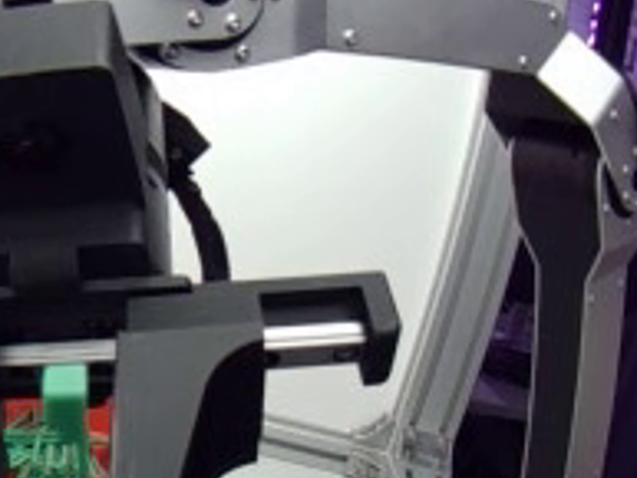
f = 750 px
farther from camera (the point at (80, 11) vs the point at (331, 440)):
point at (331, 440)
estimated depth of the point at (410, 351) (cm):
88.0
the point at (579, 219) vs the point at (467, 354) farther:
point at (467, 354)
